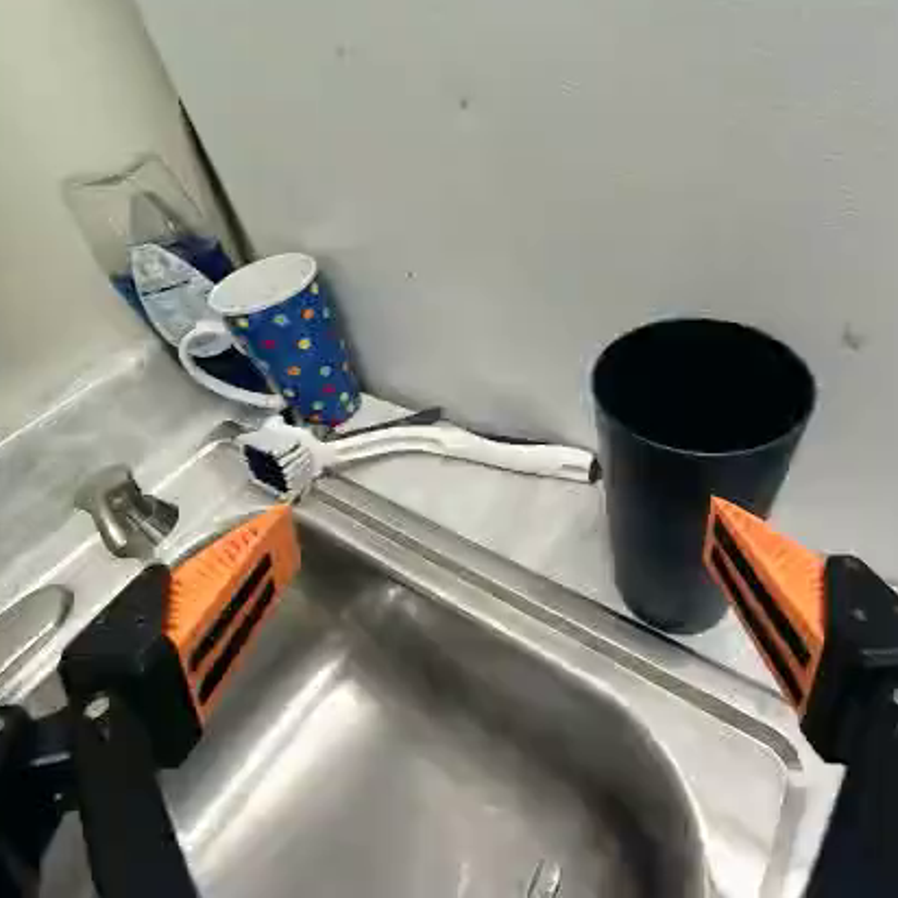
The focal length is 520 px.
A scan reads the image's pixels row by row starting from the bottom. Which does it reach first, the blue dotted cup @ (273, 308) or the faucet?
The faucet.
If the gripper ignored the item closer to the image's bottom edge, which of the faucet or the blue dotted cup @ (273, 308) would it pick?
The blue dotted cup.
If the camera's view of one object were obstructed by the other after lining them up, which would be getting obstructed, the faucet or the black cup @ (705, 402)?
The faucet.
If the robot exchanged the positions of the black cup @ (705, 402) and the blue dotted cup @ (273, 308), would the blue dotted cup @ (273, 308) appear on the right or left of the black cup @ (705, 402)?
Right.
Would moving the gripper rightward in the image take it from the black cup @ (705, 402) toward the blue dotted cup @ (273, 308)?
No.
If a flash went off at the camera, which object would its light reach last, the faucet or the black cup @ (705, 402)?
The faucet.
